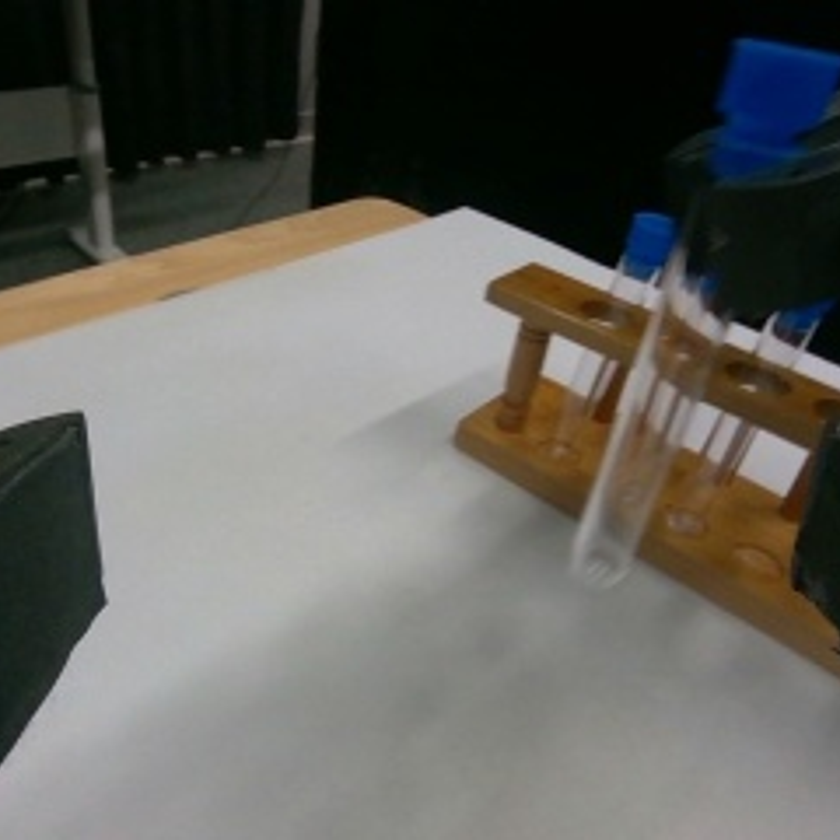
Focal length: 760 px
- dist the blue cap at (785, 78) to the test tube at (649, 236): 16 cm
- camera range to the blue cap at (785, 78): 11 cm
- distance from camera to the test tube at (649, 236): 27 cm
